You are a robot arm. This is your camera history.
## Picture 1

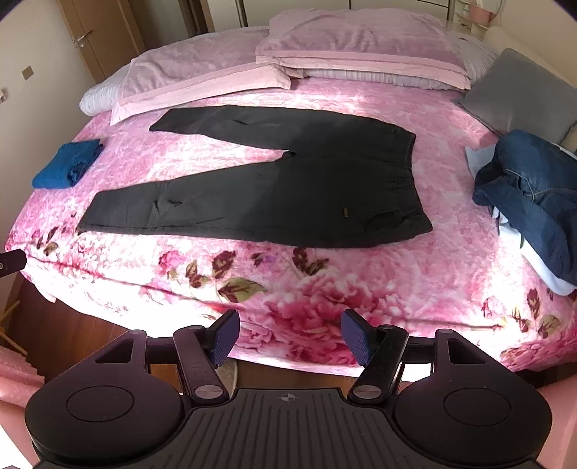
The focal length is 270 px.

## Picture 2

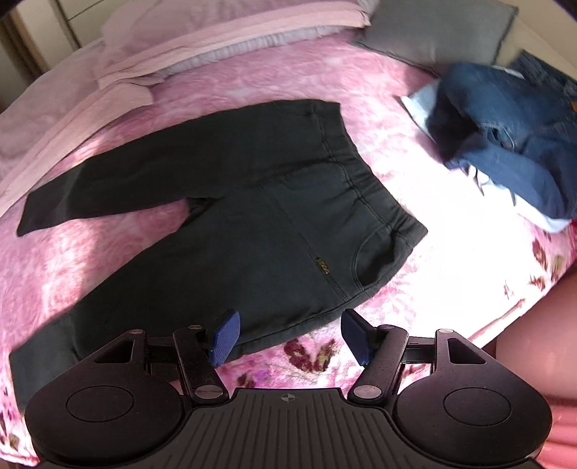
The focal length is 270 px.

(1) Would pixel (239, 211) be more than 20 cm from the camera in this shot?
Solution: yes
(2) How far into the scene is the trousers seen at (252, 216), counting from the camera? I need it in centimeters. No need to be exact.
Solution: around 38 cm
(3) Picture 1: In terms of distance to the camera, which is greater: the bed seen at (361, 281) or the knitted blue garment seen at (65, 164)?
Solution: the knitted blue garment
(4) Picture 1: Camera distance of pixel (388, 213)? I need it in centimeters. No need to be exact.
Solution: around 48 cm
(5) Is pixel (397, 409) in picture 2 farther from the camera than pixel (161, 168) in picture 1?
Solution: no
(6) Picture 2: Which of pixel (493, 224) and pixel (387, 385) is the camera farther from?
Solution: pixel (493, 224)
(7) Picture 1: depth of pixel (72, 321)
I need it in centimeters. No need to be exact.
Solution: around 99 cm
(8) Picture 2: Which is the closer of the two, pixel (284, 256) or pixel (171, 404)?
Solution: pixel (171, 404)
